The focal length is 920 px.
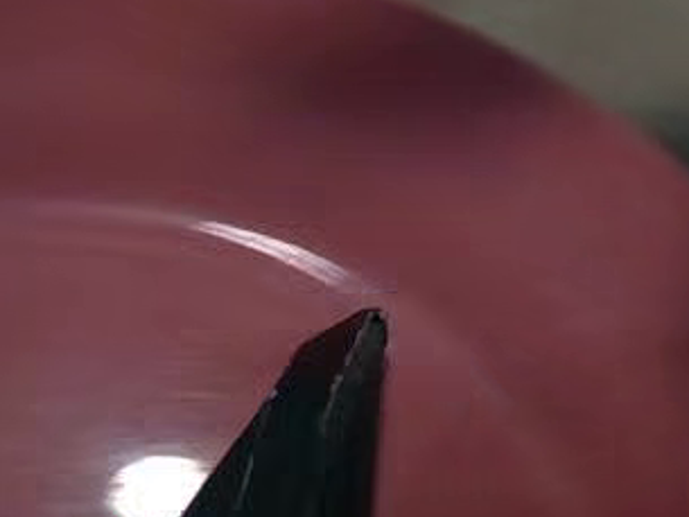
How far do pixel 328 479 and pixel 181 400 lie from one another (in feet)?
0.134

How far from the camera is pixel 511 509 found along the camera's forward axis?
0.358 feet

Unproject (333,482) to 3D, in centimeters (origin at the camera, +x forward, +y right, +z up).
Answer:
(8.2, -0.1, -1.9)

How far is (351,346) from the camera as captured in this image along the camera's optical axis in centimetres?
9.7

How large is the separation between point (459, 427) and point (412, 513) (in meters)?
0.012

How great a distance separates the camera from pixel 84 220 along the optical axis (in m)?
0.131

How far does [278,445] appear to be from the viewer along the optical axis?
8.3 centimetres

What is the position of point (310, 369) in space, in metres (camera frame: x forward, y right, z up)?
(0.094, -0.003, -0.011)

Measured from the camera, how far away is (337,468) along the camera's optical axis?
8.4cm

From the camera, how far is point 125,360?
0.394 ft

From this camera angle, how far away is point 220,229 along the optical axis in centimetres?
13.0

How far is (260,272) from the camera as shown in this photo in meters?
0.127

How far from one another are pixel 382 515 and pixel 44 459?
0.039 m

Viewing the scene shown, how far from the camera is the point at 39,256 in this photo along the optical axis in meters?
0.128

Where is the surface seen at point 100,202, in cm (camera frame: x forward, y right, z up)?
(13.2, -3.2, 0.8)
